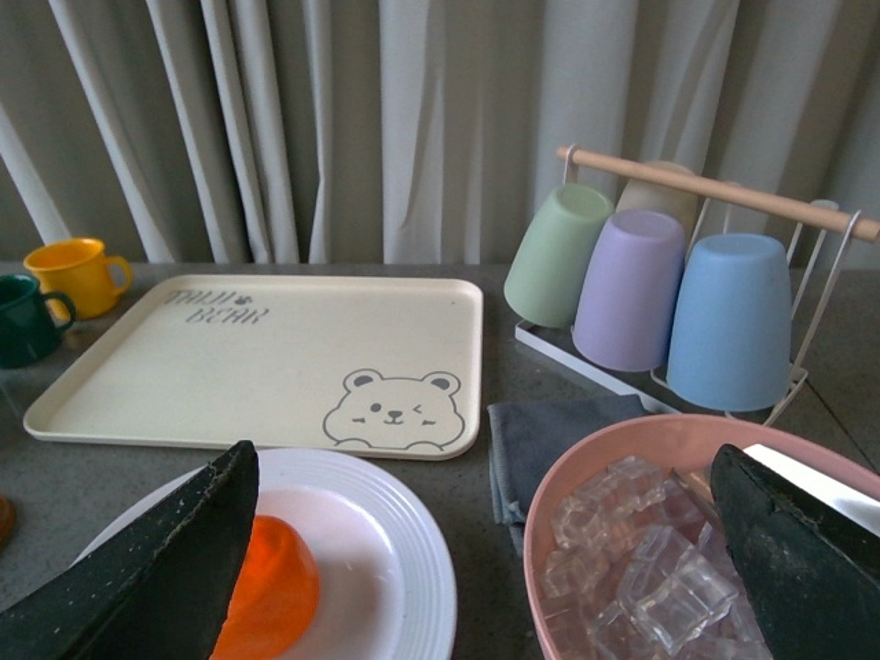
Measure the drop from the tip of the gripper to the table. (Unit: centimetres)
~23.4 centimeters.

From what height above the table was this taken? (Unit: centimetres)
~30.8 centimeters.

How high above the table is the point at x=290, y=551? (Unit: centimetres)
~5.6 centimeters.

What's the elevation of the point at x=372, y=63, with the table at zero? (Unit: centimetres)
~22.8 centimeters.

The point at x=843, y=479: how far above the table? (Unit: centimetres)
~9.2 centimeters.

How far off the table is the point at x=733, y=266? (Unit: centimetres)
~15.4 centimeters.

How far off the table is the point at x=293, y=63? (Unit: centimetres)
~23.1 centimeters.

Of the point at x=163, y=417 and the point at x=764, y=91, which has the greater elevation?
The point at x=764, y=91.

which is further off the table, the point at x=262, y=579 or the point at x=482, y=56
The point at x=482, y=56.

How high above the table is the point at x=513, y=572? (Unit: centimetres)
~0.0 centimeters.

